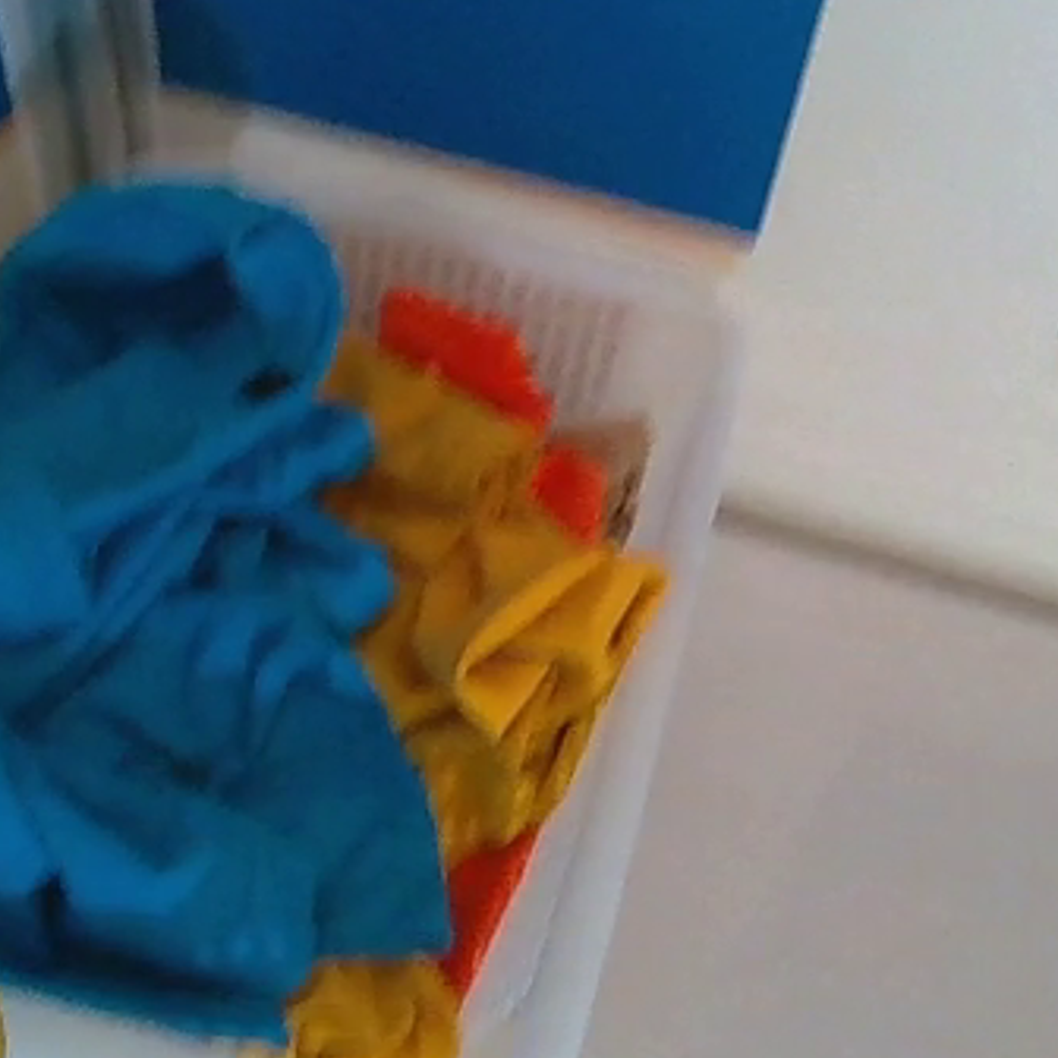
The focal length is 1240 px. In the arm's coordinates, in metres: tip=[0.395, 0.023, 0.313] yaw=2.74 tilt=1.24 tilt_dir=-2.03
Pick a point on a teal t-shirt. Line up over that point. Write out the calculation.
Teal t-shirt: pixel (55, 656)
Going straight down, the gripper lands: below the picture
Offset right in the picture ~ -0.120 m
Offset up in the picture ~ 0.172 m
Picture right, in the arm's axes = (cos(yaw), sin(yaw)) = (cos(2.74), sin(2.74)) = (-0.920, 0.391)
Picture up, in the arm's axes = (-sin(yaw), cos(yaw)) = (-0.391, -0.920)
Move = offset right * picture right + offset up * picture up = -0.120 * (-0.920, 0.391) + 0.172 * (-0.391, -0.920) = (0.043, -0.205) m
Target = tip + move = (0.395, 0.023) + (0.043, -0.205) = (0.438, -0.182) m
Distance to move = sqrt(0.043**2 + (-0.205)**2) = 0.209 m
Lined up to begin with (within 0.02 m)? 0.209 >= 0.02, so no
